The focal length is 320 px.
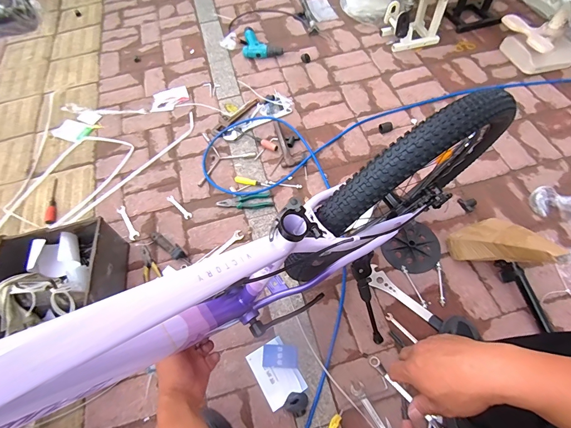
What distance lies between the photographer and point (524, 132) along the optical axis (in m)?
1.118

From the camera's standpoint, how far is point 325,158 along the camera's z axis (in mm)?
1141

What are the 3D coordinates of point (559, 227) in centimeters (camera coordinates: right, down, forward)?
(81.2, 3.9, 94.5)

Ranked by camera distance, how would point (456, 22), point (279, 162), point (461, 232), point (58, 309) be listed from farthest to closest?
point (456, 22) → point (279, 162) → point (461, 232) → point (58, 309)

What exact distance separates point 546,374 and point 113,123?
147.8 cm

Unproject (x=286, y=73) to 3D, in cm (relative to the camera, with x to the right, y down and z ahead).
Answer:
(0.4, -61.8, 139.6)

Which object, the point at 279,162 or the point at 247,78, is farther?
the point at 247,78

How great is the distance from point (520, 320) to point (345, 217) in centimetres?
66.8

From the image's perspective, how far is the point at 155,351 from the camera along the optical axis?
16.14 inches

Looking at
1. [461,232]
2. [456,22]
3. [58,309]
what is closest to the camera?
[58,309]

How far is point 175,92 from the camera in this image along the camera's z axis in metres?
1.378

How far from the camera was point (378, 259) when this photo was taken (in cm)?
94.0

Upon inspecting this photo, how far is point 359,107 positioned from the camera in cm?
125.3

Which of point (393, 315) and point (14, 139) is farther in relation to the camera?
point (14, 139)

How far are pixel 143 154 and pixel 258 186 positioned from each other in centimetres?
47.3

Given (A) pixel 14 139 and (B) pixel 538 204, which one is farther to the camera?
(A) pixel 14 139

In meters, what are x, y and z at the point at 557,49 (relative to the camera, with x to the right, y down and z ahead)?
(1.037, -0.628, 1.214)

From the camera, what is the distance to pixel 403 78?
1.311 metres

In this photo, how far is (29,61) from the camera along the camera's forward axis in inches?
62.00

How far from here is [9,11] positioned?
0.173 meters

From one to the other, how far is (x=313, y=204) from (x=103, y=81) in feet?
4.550

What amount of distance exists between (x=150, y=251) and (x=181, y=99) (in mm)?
697

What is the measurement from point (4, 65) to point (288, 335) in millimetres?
1928
